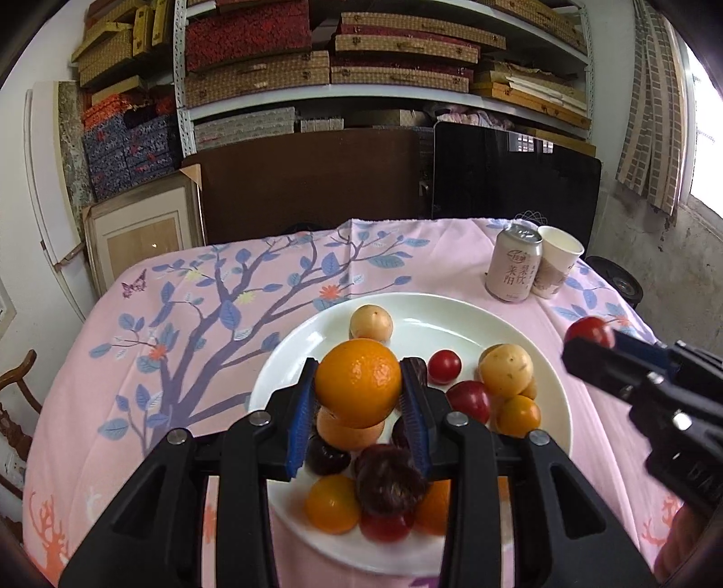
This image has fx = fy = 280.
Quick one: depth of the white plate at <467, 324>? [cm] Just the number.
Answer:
27
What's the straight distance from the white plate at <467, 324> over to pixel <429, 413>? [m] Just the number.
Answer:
0.21
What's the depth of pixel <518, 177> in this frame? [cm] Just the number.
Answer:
91
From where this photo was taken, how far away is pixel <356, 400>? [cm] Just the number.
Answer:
10
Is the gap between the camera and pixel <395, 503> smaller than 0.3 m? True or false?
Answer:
True.
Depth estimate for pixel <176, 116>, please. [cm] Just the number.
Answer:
75
